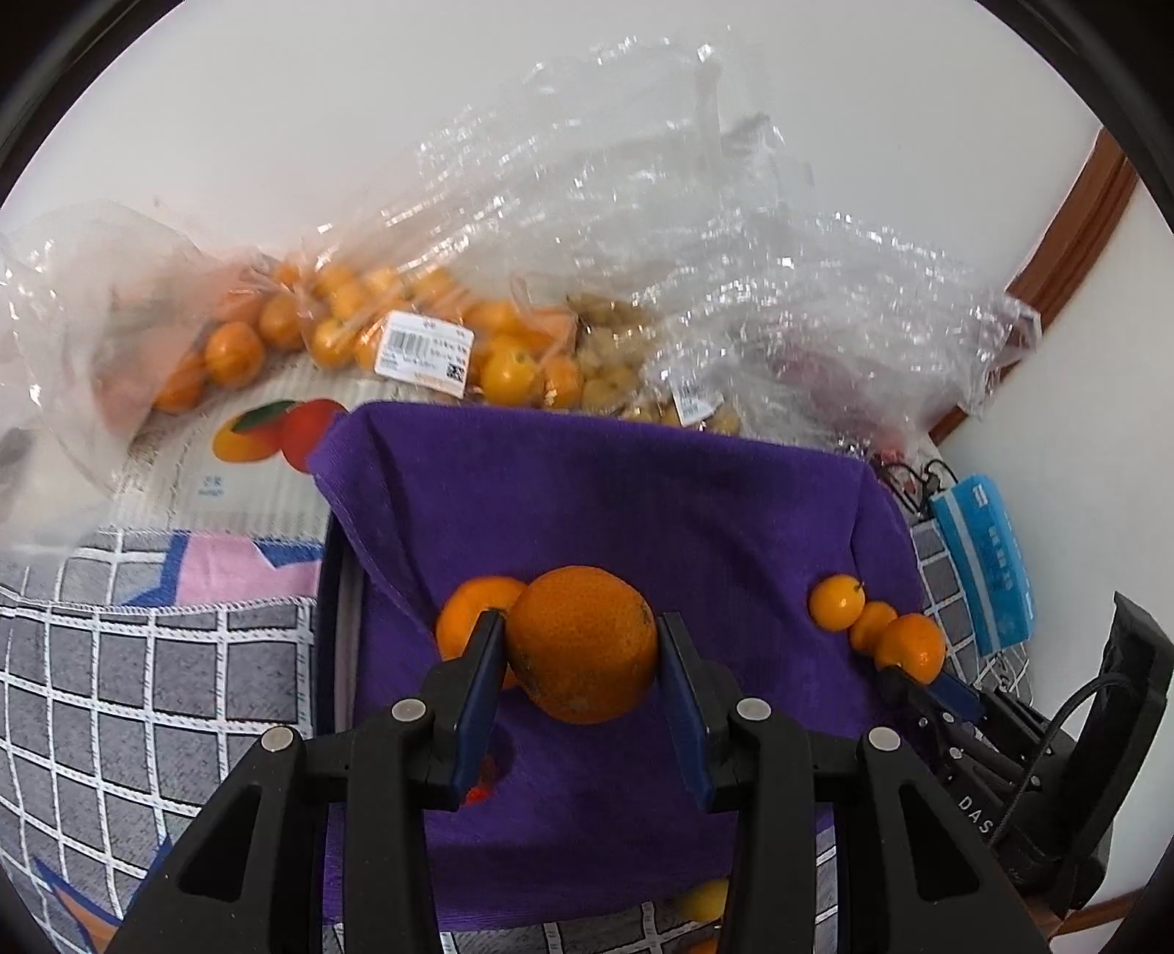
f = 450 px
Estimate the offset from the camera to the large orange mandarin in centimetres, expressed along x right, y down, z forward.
(0.1, 2.9, 9.8)
